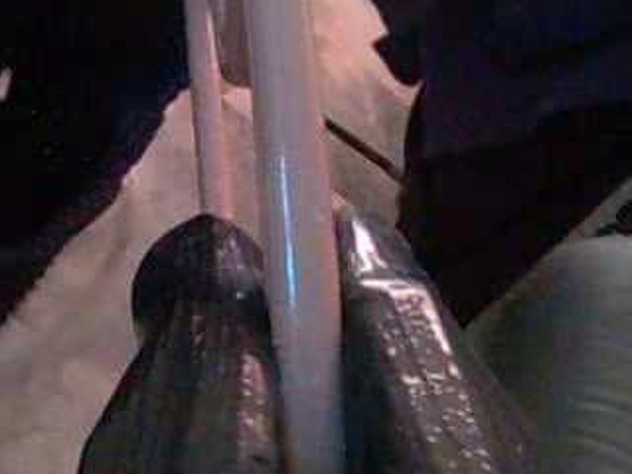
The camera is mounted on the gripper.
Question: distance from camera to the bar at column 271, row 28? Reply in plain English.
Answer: Estimated at 0.080 m.

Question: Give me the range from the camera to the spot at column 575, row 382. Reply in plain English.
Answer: The camera is 0.641 m from the spot at column 575, row 382.

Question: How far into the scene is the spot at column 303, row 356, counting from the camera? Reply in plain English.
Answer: Approximately 0.069 m.

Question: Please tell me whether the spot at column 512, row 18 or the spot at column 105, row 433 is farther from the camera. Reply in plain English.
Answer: Probably the spot at column 512, row 18.

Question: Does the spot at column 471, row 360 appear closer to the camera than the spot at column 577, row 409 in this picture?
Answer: yep

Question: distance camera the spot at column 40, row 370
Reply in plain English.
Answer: It's roughly 0.824 m from the lens.

